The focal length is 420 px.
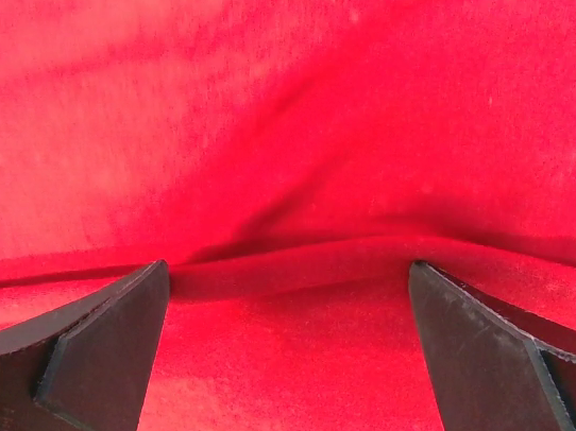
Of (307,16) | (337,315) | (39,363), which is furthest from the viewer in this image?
(337,315)

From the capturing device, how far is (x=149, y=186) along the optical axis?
15.8 cm

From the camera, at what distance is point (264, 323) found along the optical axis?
162mm

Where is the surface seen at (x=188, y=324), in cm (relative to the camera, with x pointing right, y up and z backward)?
(-4.1, -4.4, -17.0)

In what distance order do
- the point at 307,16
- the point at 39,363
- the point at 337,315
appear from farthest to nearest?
the point at 337,315
the point at 307,16
the point at 39,363

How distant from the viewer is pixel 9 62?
0.158m

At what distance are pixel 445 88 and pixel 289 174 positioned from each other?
0.186 ft

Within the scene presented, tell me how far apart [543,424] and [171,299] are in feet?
0.419

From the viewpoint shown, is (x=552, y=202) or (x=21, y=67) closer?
(x=552, y=202)

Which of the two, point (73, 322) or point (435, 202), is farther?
point (435, 202)

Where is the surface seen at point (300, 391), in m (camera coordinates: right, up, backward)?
(0.005, -0.071, -0.167)

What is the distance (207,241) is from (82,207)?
5.3 centimetres

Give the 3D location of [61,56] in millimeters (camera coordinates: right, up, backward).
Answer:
(-83, 58, -152)

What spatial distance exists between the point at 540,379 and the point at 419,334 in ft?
0.229

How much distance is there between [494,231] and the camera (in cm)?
13.7

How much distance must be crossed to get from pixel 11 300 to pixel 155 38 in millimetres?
125

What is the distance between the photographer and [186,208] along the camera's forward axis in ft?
0.518

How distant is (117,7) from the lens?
142 mm

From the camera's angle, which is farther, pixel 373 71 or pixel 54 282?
pixel 54 282

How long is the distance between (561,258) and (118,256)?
0.161 m

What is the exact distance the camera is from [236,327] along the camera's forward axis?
0.166 m

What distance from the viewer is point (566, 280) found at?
0.430 ft

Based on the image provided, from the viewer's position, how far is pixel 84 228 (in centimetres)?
16.8
